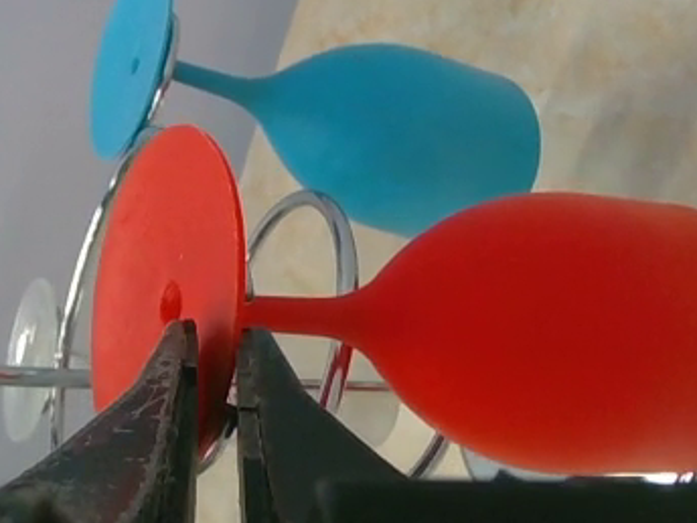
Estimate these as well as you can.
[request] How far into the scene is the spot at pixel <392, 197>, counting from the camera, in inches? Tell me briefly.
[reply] The camera sees the spot at pixel <392, 197> at a depth of 12.8 in.
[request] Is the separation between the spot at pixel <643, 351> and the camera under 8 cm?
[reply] no
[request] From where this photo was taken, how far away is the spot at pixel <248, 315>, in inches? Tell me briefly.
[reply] The spot at pixel <248, 315> is at a depth of 5.5 in.
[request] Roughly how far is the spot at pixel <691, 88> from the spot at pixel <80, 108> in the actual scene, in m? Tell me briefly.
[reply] The distance from the spot at pixel <691, 88> to the spot at pixel <80, 108> is 0.496 m.
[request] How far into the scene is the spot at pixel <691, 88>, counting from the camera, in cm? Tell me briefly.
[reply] From where the picture was taken, the spot at pixel <691, 88> is about 36.5 cm away.
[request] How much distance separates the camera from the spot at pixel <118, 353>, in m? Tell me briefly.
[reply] In camera coordinates, the spot at pixel <118, 353> has a depth of 0.176 m.
